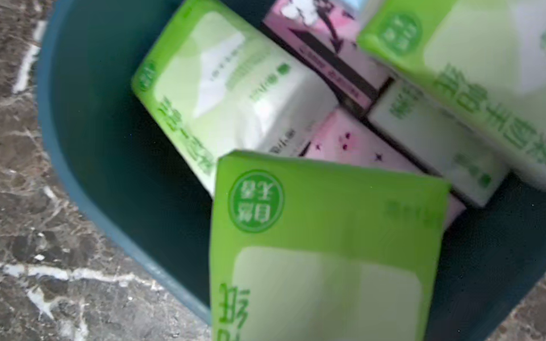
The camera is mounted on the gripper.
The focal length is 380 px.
From where the picture was taken, the teal storage box located at x=90, y=106 is about 142 millimetres away.
Between the surface at x=512, y=95 and the surface at x=440, y=124, the lens is nearest to the surface at x=512, y=95.
Looking at the surface at x=17, y=235 and the surface at x=395, y=132, the camera sits closer to the surface at x=395, y=132.
The surface at x=7, y=112 sits 211 millimetres from the camera.
